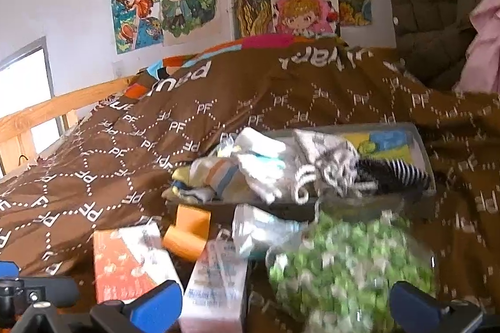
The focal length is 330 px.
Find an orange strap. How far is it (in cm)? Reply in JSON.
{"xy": [185, 237], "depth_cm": 30.8}
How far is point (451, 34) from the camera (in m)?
0.619
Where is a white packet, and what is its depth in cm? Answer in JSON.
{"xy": [216, 291], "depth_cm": 27.1}
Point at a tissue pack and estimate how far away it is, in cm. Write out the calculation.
Location: (264, 228)
Edge pixels: (258, 258), (271, 214)
Span in the image = sqrt((271 - 258)^2 + (258 - 214)^2) = 46 px
True span ≈ 4.5 cm
Depth = focal length * true span / span in the image = 330 * 4.5 / 46 = 32.3 cm
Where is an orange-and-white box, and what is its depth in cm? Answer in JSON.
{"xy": [128, 264], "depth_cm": 27.7}
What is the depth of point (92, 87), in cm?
83.3
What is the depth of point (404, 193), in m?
0.334
